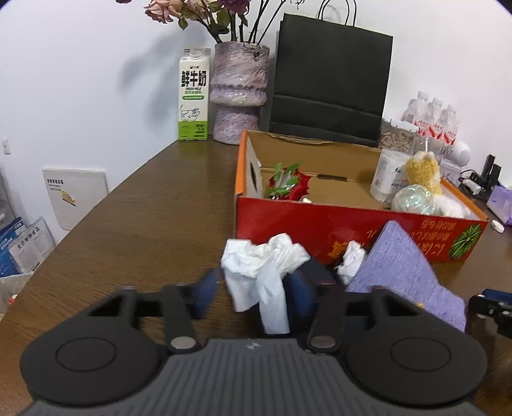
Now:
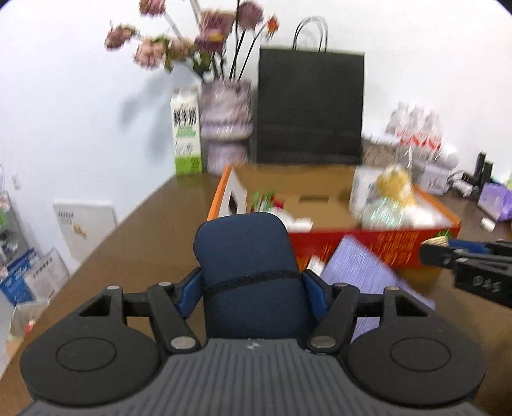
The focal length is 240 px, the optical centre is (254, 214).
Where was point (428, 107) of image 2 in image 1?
[445, 101]
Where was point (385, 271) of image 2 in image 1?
[425, 260]
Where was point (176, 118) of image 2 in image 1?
[183, 80]
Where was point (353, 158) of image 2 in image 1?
[370, 141]
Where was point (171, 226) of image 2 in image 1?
[174, 193]
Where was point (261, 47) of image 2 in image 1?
[287, 13]
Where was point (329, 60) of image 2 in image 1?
[356, 36]
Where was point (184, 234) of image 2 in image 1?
[190, 203]
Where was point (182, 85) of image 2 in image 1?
[193, 47]
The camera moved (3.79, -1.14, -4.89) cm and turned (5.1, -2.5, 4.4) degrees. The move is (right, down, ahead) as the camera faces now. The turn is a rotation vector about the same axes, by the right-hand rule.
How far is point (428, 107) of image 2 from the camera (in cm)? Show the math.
Same point in image 1: (445, 101)
Lens distortion: too large to triangulate
Estimated depth ~ 54.6 cm
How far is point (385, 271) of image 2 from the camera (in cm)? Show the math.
Same point in image 1: (425, 260)
Lens distortion: too large to triangulate
Estimated depth ~ 22.1 cm
